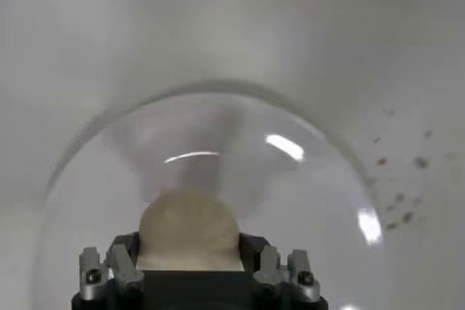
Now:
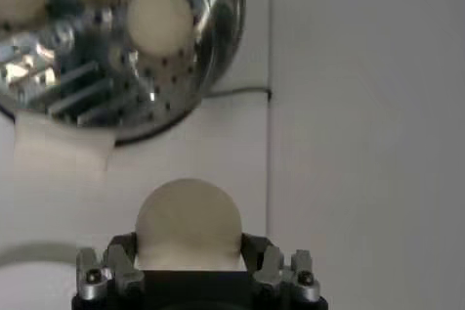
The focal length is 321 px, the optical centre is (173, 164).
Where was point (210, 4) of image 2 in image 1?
out of view
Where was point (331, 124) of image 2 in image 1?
out of view
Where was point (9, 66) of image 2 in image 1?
out of view
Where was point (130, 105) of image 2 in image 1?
out of view
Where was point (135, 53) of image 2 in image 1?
out of view
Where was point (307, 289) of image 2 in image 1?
on the gripper
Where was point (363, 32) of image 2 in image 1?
out of view
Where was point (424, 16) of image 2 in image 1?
out of view
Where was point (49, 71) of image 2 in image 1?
out of view
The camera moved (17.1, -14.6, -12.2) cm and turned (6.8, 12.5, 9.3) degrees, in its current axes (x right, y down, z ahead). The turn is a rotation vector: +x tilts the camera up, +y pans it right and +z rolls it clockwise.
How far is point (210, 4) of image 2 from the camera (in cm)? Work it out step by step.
Match in image 1: out of view, so can't triangulate
Depth by eye ≈ 35.5 cm
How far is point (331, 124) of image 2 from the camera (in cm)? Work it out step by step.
Match in image 1: out of view, so can't triangulate
Depth by eye ≈ 59.8 cm
